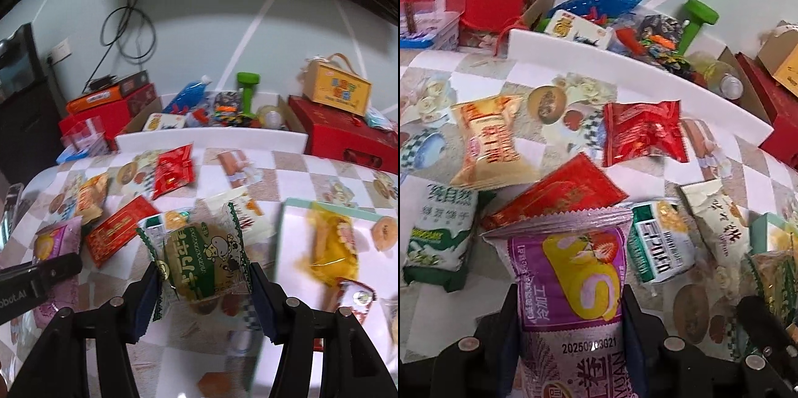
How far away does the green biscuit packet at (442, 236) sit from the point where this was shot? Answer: About 0.160 m
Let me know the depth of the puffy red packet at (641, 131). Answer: About 0.248 m
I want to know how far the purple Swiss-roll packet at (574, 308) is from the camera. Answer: About 0.089 m
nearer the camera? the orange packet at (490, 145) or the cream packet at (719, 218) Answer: The orange packet
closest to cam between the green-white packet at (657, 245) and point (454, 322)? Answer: Point (454, 322)
